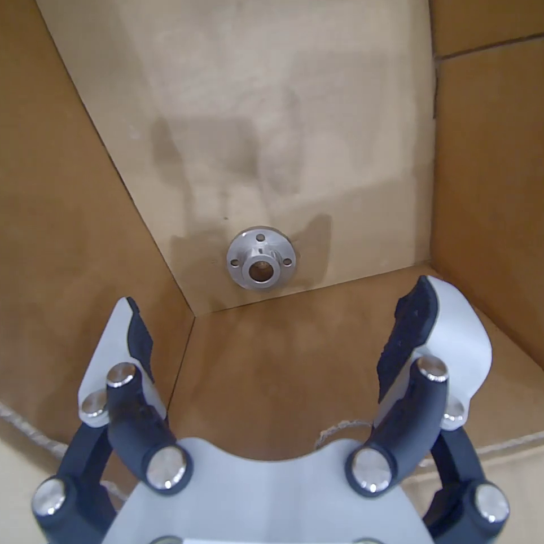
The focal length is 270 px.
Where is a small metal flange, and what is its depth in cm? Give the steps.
Pixel: (261, 257)
Edge pixels: (226, 258), (297, 258)
Size in the image = 297 - 226 = 71 px
True size ~ 5.6 cm
Depth = focal length * true size / size in the image = 270 * 5.6 / 71 = 21.3 cm
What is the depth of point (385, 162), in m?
0.187
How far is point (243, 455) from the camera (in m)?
0.139
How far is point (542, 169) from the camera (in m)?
0.108
